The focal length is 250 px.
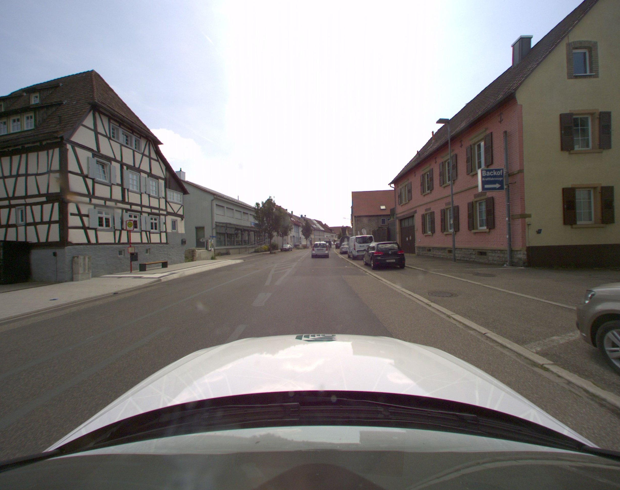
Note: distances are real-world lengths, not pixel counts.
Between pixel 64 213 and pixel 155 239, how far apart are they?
20.4 ft

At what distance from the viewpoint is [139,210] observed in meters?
16.0

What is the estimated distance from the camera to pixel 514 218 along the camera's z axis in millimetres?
10626

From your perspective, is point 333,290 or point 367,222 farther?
point 367,222

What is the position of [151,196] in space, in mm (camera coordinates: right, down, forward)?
(-11012, -3375, 17235)

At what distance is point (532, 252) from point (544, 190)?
8.54 feet

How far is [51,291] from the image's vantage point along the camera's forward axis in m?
9.38

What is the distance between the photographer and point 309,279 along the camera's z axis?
10236 millimetres

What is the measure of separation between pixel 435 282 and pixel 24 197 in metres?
18.8

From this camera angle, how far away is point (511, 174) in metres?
10.7

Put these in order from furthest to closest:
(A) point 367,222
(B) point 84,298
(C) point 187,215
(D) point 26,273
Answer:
(A) point 367,222 > (C) point 187,215 > (D) point 26,273 > (B) point 84,298

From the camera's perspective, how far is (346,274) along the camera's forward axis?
1186 cm

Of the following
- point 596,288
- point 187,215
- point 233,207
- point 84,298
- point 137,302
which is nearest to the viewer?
point 596,288

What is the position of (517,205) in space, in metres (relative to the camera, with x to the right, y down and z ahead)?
(8.95, -1.66, 10.51)

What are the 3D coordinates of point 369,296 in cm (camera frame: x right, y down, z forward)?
(168, 143, 692)

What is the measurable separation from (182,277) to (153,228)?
21.9 ft

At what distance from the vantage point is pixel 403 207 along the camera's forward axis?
915 inches

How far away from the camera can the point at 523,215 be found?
33.8 ft

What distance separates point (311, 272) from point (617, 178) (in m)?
13.7

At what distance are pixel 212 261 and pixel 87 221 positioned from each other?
10.3 m

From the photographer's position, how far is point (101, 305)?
704 centimetres

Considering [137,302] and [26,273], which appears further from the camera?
[26,273]

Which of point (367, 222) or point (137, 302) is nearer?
point (137, 302)
